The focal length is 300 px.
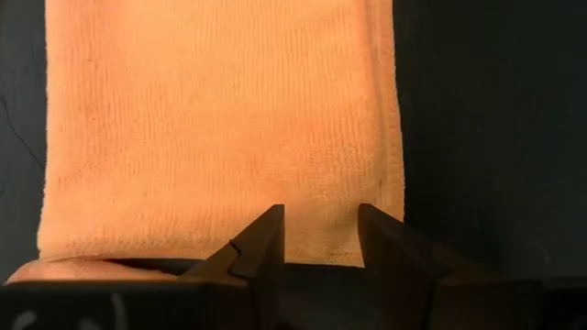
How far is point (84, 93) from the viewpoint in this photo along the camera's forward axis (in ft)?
0.402

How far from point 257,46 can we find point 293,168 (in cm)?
5.2

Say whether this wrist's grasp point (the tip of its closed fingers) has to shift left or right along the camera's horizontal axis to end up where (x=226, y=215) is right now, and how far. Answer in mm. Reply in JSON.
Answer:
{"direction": "left", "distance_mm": 37}

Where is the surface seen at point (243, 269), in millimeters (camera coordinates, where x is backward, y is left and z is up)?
(-61, 11, -21)

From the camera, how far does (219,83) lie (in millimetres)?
119

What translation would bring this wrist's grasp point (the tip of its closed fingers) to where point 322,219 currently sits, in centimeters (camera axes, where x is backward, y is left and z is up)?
(-0.3, 0.0, -0.1)

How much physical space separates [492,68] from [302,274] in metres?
0.112

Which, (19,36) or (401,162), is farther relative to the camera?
(19,36)

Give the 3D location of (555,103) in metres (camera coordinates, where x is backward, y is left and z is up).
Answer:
(-0.112, -0.099, 0.025)

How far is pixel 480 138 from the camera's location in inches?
4.54

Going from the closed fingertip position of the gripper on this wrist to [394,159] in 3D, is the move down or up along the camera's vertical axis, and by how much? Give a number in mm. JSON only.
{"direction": "up", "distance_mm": 22}

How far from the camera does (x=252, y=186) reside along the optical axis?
0.379 feet

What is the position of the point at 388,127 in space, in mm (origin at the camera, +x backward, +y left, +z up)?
(-117, -37, 16)

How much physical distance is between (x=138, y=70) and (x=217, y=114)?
40 millimetres

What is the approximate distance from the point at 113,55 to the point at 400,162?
0.126 m

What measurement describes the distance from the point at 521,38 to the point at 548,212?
0.068 metres

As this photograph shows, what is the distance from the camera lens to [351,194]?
11.6cm

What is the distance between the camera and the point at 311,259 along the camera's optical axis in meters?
0.115

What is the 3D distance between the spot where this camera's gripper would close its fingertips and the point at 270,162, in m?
0.030

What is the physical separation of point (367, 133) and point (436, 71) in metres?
0.039

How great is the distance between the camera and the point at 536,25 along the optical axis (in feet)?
0.375

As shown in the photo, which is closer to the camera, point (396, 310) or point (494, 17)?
point (396, 310)

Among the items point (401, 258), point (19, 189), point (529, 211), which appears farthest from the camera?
point (19, 189)

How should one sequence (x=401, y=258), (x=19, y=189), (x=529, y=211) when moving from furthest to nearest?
(x=19, y=189), (x=529, y=211), (x=401, y=258)

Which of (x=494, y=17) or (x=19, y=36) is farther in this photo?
(x=19, y=36)

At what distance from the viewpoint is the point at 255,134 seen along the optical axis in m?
0.116

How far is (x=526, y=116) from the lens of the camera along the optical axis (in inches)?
4.46
